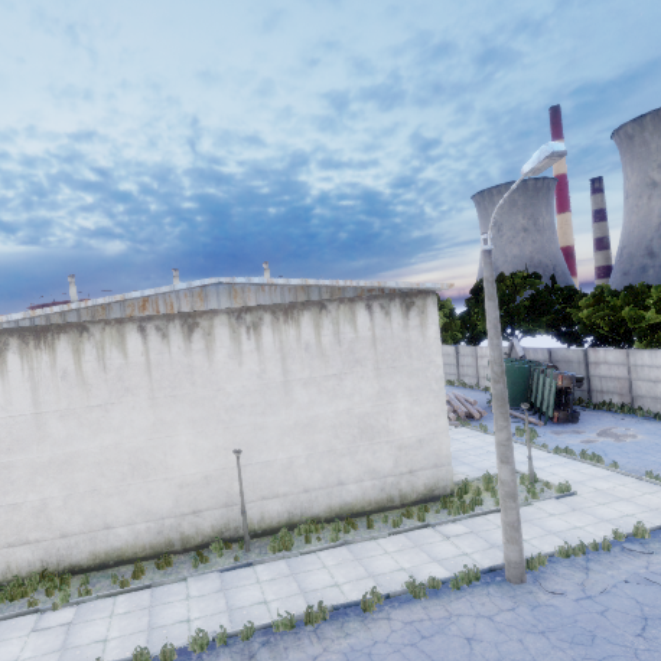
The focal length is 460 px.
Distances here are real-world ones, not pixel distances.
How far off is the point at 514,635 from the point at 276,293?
11357mm

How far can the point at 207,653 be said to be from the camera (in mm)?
9941

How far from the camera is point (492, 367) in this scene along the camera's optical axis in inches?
484

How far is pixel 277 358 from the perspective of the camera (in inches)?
629

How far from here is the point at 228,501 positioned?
50.1 feet

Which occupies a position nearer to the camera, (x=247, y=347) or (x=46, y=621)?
(x=46, y=621)

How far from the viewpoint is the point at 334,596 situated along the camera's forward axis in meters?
12.0

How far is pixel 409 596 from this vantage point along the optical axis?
11856 mm

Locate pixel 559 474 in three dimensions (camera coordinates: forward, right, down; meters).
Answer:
(20.03, 9.26, 5.99)

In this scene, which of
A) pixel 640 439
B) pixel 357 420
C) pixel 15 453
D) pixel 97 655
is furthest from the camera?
pixel 640 439

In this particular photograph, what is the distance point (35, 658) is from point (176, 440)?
21.5 feet

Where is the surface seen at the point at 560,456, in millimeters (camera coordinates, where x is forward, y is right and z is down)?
(22247, 10338, 5857)

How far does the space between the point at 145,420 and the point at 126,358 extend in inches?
83.4

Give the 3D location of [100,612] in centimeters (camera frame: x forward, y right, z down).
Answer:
(1161, -624, 766)

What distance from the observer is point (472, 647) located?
32.7ft

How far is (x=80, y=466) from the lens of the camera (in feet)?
45.0

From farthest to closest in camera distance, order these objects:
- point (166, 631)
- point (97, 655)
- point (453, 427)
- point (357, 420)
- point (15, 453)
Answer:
point (453, 427), point (357, 420), point (15, 453), point (166, 631), point (97, 655)

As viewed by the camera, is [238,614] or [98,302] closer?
[238,614]

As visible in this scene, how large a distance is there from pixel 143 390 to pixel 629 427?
25027 millimetres

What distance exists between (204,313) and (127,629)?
9.17 metres

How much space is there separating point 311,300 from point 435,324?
4.96 m

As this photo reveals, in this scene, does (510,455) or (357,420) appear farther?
(357,420)

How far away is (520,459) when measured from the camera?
2221cm
